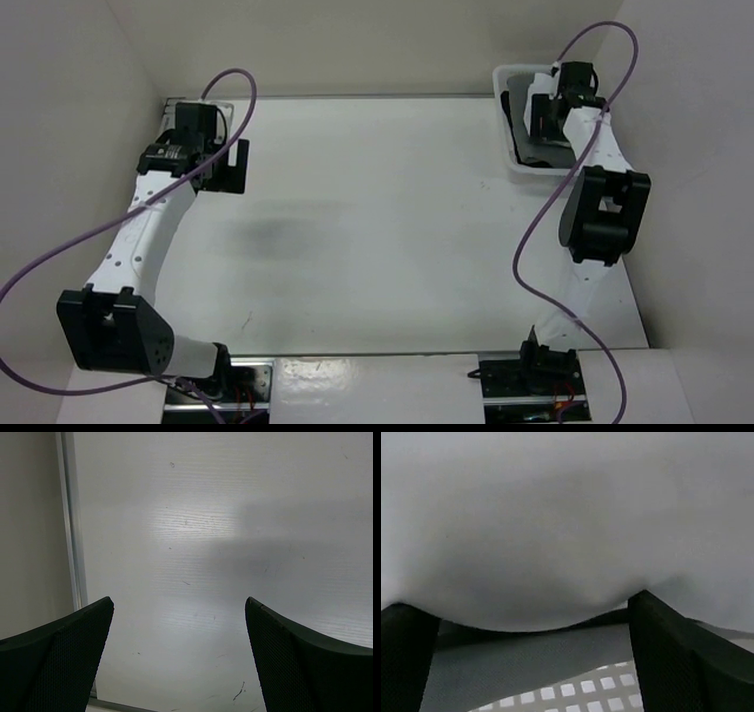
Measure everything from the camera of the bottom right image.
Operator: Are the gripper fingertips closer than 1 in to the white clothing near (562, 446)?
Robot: no
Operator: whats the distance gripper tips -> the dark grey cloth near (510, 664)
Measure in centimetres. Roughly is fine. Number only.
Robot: 3
